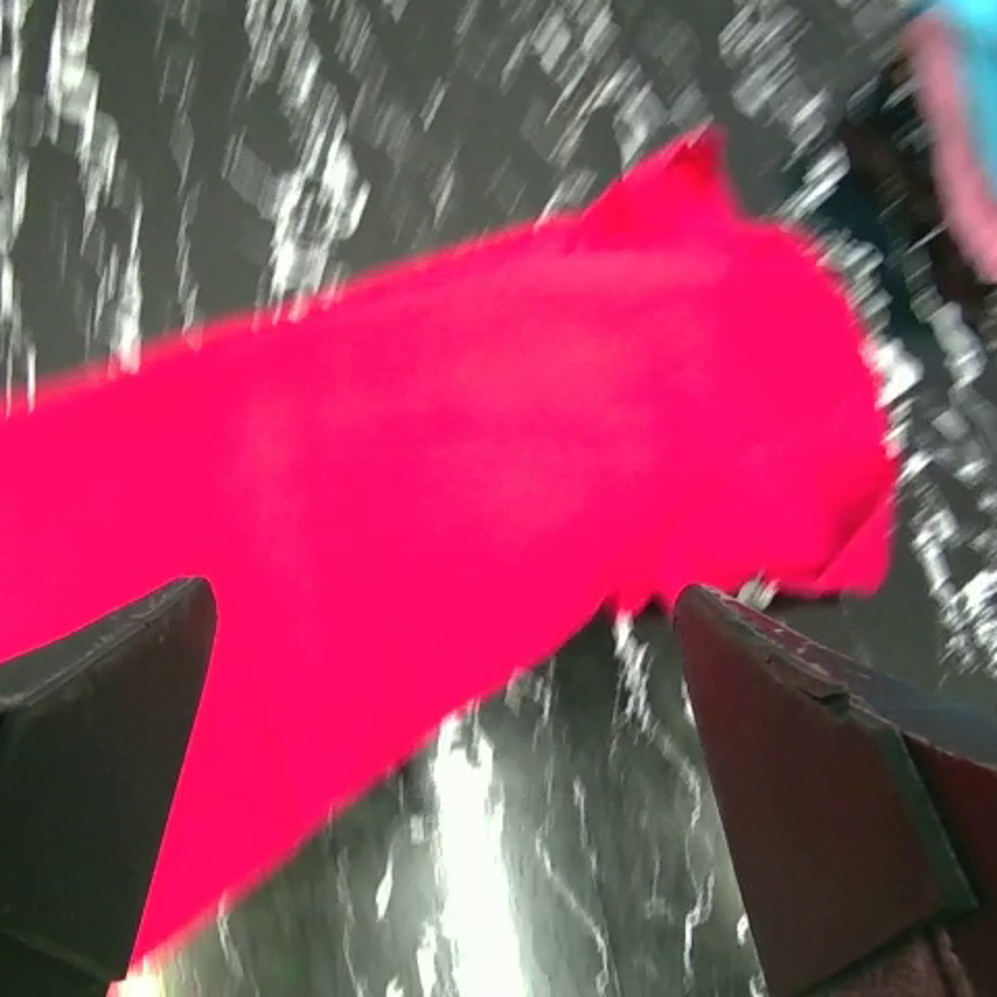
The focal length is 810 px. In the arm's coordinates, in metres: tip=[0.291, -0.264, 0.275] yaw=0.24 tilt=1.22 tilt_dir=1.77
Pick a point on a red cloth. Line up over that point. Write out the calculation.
Red cloth: pixel (609, 403)
Spot straight below the gripper: (376, 729)
Gap right in the image ~ 0.118 m
Gap up in the image ~ 0.175 m
Image right, in the arm's axes = (cos(yaw), sin(yaw)) = (cos(0.24), sin(0.24)) = (0.971, 0.238)
Image up, in the arm's axes = (-sin(yaw), cos(yaw)) = (-0.238, 0.971)
Move = gap right * image right + gap up * image up = 0.118 * (0.971, 0.238) + 0.175 * (-0.238, 0.971) = (0.073, 0.198) m
Goal = tip + move = (0.291, -0.264) + (0.073, 0.198) = (0.364, -0.066) m
Distance to move = sqrt(0.073**2 + 0.198**2) = 0.211 m
Lined up already (within 0.02 m)? 0.211 >= 0.02, so no
